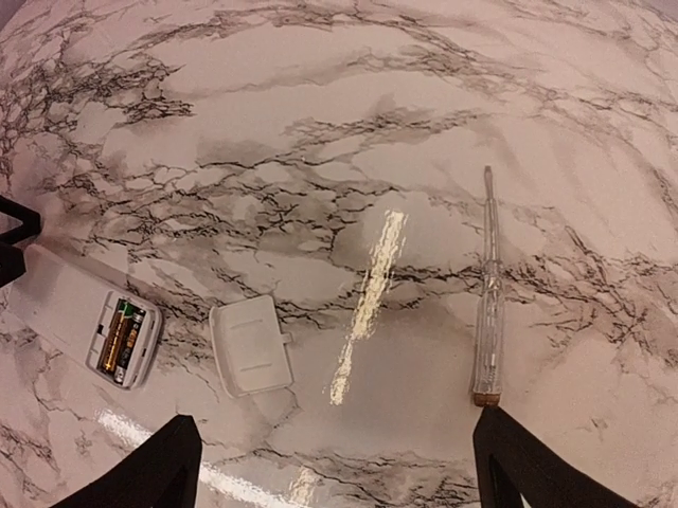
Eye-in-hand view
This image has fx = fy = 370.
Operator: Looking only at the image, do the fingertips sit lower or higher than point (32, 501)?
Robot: Higher
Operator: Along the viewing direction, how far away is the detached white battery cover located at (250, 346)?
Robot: 18.2 cm
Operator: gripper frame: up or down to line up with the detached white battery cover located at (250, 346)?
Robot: Down
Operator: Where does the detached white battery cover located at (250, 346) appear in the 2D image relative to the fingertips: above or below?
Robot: Above
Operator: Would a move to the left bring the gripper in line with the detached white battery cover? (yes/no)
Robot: Yes
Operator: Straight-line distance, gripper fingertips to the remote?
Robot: 19.6 cm
